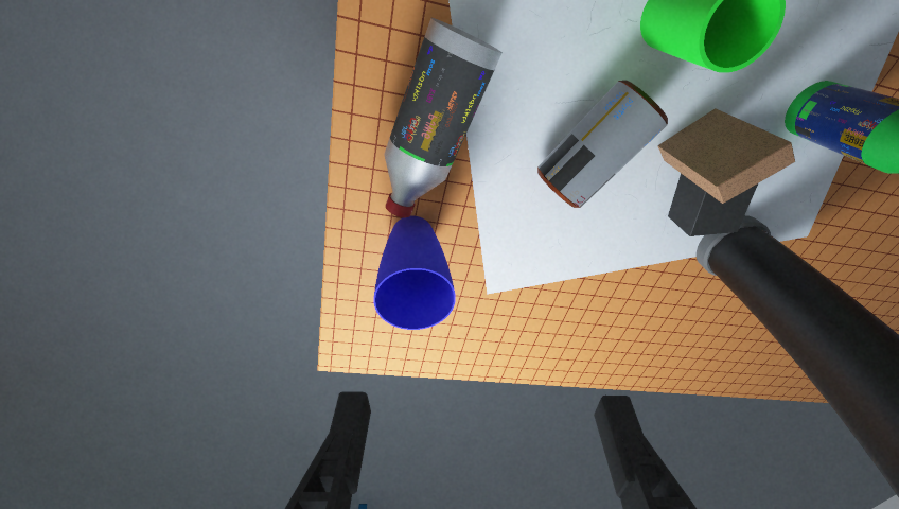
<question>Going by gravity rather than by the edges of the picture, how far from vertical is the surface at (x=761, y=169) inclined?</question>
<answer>Around 90°.</answer>
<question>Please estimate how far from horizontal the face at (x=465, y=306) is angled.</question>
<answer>Around 0°.</answer>
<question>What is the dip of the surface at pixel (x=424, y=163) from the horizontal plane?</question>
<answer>Around 3°.</answer>
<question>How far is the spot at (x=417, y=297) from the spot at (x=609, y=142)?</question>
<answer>Around 259 millimeters.</answer>
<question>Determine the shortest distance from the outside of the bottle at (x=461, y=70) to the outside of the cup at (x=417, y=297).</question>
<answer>Around 15 millimeters.</answer>
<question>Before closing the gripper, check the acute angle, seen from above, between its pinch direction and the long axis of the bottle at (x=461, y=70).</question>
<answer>Around 67°.</answer>
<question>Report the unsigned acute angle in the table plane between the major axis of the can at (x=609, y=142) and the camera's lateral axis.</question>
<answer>Around 51°.</answer>
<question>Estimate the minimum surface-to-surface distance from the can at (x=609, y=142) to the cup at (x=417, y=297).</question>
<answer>Around 132 millimeters.</answer>
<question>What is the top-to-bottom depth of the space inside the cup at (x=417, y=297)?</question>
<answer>Around 118 millimeters.</answer>
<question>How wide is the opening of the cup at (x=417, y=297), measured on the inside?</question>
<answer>Around 78 millimeters.</answer>
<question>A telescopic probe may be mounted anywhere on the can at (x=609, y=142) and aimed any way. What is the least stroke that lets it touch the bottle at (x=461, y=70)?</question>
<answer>Around 92 millimeters.</answer>
